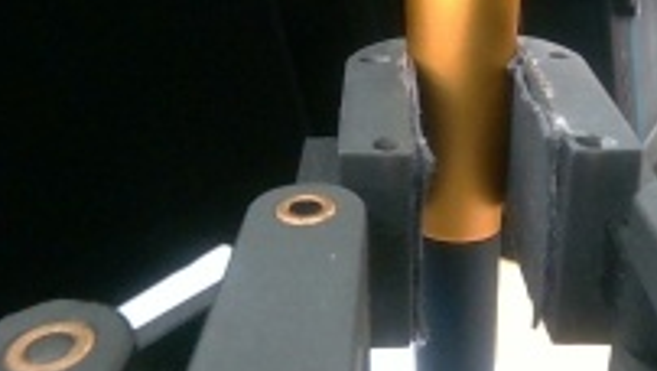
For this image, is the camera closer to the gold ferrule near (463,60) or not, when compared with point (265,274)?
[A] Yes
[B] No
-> [B] No
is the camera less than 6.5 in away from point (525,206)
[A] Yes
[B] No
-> [A] Yes
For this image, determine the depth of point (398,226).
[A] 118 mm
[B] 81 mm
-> [B] 81 mm
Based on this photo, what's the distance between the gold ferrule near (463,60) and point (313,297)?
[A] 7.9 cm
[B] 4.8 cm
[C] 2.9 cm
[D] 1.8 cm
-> [B] 4.8 cm
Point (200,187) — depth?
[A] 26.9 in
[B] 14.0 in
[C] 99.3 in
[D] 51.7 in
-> [D] 51.7 in
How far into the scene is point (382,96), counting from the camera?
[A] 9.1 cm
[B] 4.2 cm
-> [A] 9.1 cm
